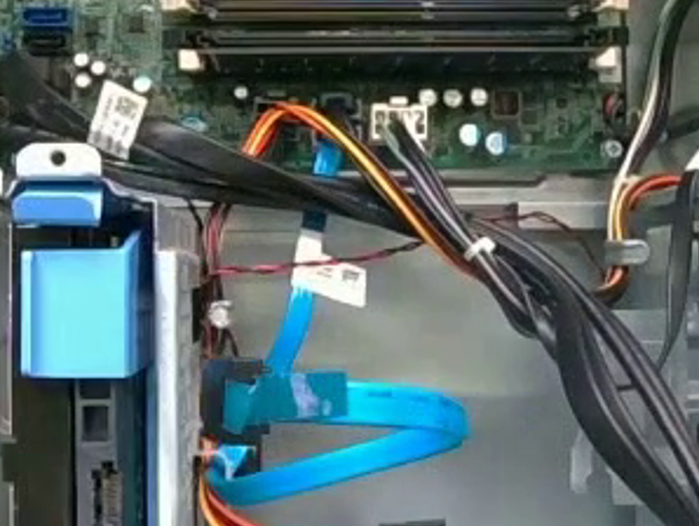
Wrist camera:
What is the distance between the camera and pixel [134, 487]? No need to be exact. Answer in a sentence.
The camera is separated from pixel [134, 487] by 20 cm.
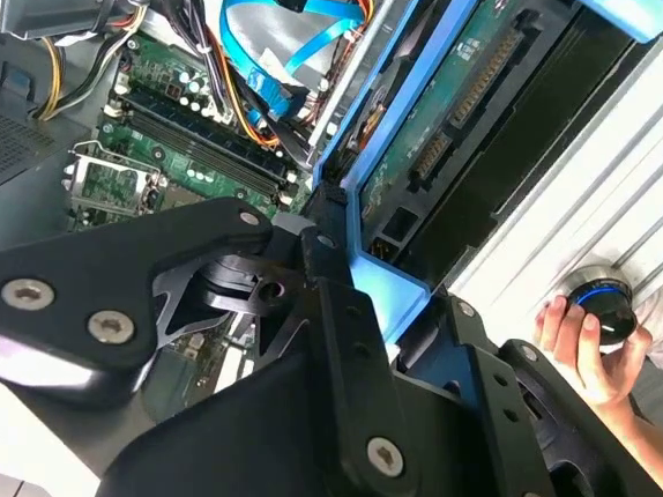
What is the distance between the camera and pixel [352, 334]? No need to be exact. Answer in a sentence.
The camera is separated from pixel [352, 334] by 8 cm.
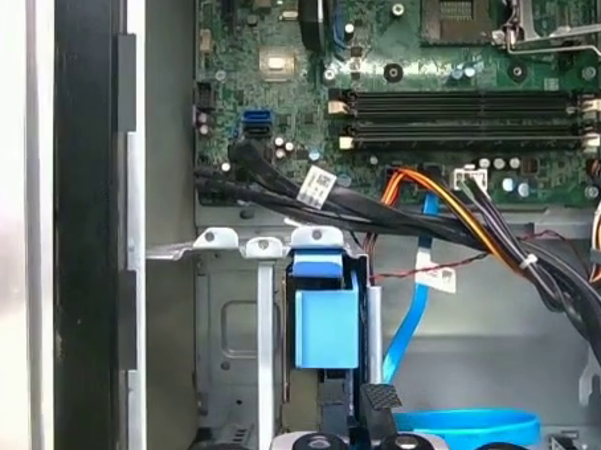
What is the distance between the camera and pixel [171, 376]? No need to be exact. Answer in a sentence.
The camera is separated from pixel [171, 376] by 28 cm.
